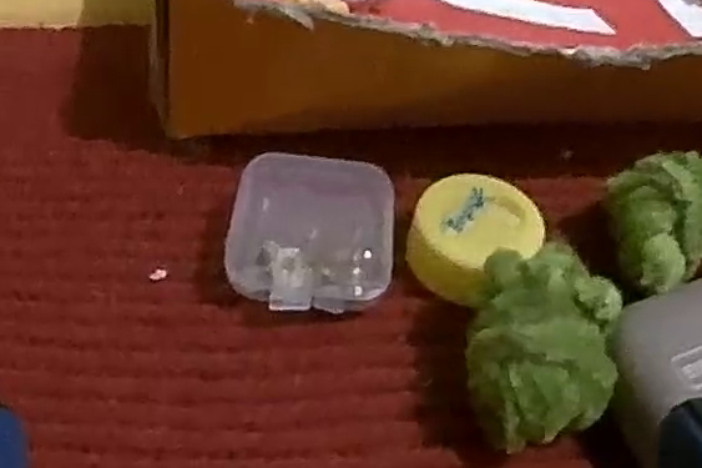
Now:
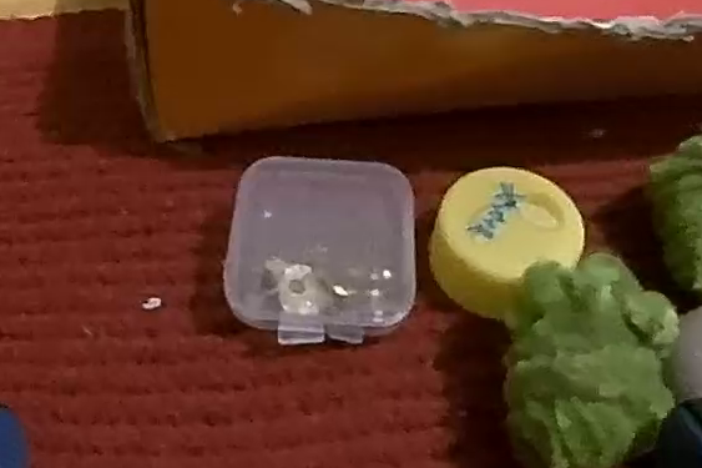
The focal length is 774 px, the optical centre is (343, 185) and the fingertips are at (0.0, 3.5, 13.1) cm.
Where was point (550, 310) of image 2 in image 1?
[508, 287]
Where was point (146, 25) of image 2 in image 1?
[169, 32]
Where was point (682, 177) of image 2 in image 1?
[635, 189]
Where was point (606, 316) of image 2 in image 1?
[556, 293]
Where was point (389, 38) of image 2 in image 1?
[381, 55]
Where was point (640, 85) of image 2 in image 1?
[605, 112]
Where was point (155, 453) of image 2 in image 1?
[154, 402]
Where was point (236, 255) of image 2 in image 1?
[236, 235]
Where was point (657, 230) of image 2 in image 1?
[612, 233]
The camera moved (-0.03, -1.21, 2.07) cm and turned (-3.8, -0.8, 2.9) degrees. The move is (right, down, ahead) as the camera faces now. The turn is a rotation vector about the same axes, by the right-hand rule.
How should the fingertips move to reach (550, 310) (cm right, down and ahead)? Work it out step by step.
In image 1: (508, 287)
Lens distortion: small
Corrected for the turn = (508, 287) rotated by (3.8, 0.8, -2.9) degrees = (522, 227)
Disparity in y = 227 − 310 = -83 px
Pixels from centre = 227 − 185 = 42 px
Depth = (focal length × move down − pixels from centre × move ahead) ÷ disparity = (774 × (-1.21) − 42 × 2.07) ÷ (-83) = (-936.54 − 86.94) ÷ (-83) = -1023.48 ÷ (-83) = 12.3 cm
Right of the camera = (x − centre x) × depth ÷ focal length = (550 − 343) × 12.3 ÷ 774 = 3.3 cm
Down from the camera = (y − centre y) × depth ÷ focal length = (310 − 185) × 12.3 ÷ 774 = 2.0 cm
Offset = (right, down, depth) − fingertips = (3.3, 2.0, 12.3) − (0.0, 3.5, 13.1) = (3.3, -1.5, -0.8) cm
Would closing now pinch that exact spot? maybe
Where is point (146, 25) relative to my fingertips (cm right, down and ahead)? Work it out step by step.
In image 1: (169, 32)
Lens distortion: small
Corrected for the turn = (169, 32) rotated by (3.8, 0.8, -2.9) degrees = (169, -13)
Disparity in y = -13 − 25 = -38 px
Pixels from centre = -13 − 185 = -198 px
Depth = (focal length × move down − pixels from centre × move ahead) ÷ disparity = (774 × (-1.21) − (-198) × 2.07) ÷ (-38) = (-936.54 − (-409.86)) ÷ (-38) = -526.68 ÷ (-38) = 13.9 cm
Right of the camera ≈ -3.7 cm
Down from the camera ≈ -3.0 cm
Offset = (right, down, depth) − fingertips = (-3.7, -3.0, 13.9) − (0.0, 3.5, 13.1) = (-3.7, -6.5, 0.8) cm
Would closing now pinch that exact spot? no
